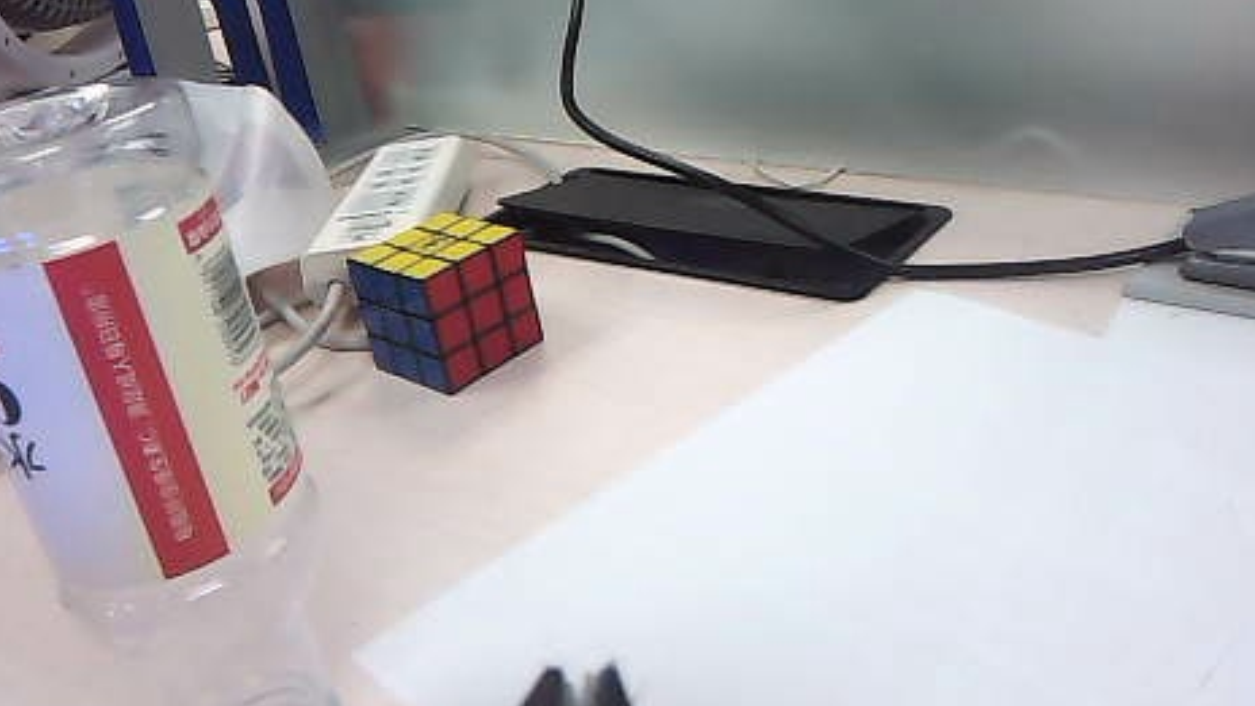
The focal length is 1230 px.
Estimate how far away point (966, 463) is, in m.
0.443
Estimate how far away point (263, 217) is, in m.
0.663
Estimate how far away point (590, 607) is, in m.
0.402
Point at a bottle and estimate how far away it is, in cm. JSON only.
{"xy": [60, 212], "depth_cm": 26.2}
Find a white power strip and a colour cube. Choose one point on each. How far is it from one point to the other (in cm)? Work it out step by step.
White power strip: pixel (415, 177), depth ~ 71.4 cm
Colour cube: pixel (444, 290), depth ~ 53.7 cm
Difference across the image ~ 7.6 cm
Depth difference = 71.4 - 53.7 = 17.7 cm
Total distance = sqrt(difference across the image**2 + depth difference**2) = sqrt(7.6**2 + 17.7**2) = 19.3 cm
